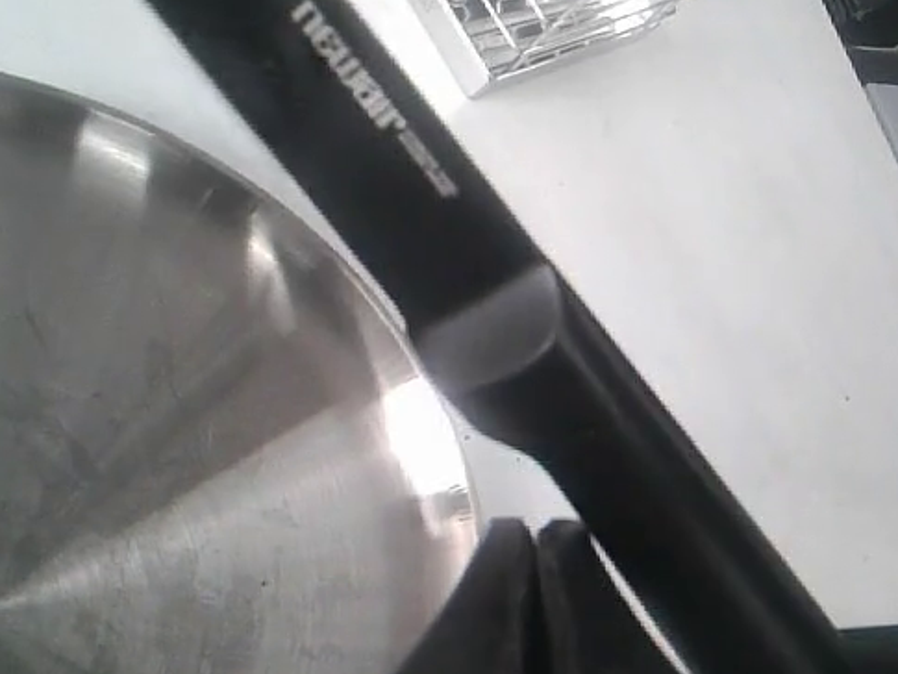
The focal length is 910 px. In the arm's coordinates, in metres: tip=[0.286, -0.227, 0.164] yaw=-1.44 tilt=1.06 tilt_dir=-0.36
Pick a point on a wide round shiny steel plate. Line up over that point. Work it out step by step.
Wide round shiny steel plate: pixel (202, 508)
Spot straight below the gripper: (535, 585)
Error right in the image ≈ 0.006 m (measured in the arm's xy plane; from this camera angle, the point appears left of the landing spot)
Error up in the image ≈ 0.050 m
Image right, in the arm's axes = (cos(yaw), sin(yaw)) = (cos(-1.44), sin(-1.44)) = (0.130, -0.991)
Image up, in the arm's axes = (-sin(yaw), cos(yaw)) = (0.991, 0.130)
Move = error right · image right + error up · image up = 0.006 · (0.130, -0.991) + 0.050 · (0.991, 0.130) = (0.050, 0.001) m
Goal = tip + move = (0.286, -0.227) + (0.050, 0.001) = (0.336, -0.226) m
Distance to move = √(0.050² + 0.001²) = 0.050 m
Lined up before the move (within 0.02 m)? 0.050 ≥ 0.02, so no
